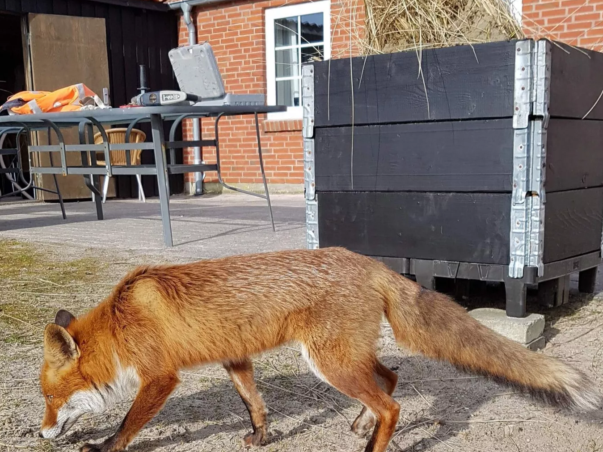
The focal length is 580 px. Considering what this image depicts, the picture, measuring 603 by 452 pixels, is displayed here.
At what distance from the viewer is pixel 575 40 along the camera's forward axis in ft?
25.3

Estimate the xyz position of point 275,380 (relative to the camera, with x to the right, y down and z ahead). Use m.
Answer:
(-0.13, 0.77, 2.87)

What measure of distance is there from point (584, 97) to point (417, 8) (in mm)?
1134

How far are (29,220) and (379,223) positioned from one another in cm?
660

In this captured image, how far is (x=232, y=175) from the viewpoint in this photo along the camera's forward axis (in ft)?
39.7

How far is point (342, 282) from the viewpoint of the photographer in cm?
214

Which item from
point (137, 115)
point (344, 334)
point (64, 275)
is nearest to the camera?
point (344, 334)

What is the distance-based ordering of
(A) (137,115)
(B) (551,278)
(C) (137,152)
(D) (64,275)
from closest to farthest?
(B) (551,278)
(D) (64,275)
(A) (137,115)
(C) (137,152)

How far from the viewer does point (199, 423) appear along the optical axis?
244cm

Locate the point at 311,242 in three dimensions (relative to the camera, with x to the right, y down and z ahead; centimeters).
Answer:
(7, 11, 391)

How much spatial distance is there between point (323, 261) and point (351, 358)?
16.6 inches

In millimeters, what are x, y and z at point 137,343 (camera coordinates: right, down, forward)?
(-576, 413, 2045)

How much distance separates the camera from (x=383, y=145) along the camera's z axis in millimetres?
3507

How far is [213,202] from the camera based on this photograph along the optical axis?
36.4ft

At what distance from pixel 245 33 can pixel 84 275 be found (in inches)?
316

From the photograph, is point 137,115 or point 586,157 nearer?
point 586,157

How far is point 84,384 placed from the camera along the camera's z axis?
83.1 inches

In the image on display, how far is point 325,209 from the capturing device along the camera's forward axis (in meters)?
3.82

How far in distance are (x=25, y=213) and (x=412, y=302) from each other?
8.89 metres

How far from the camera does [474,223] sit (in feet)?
10.6

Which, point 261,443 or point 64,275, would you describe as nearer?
point 261,443

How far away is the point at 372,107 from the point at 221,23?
30.5ft

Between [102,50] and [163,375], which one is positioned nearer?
[163,375]
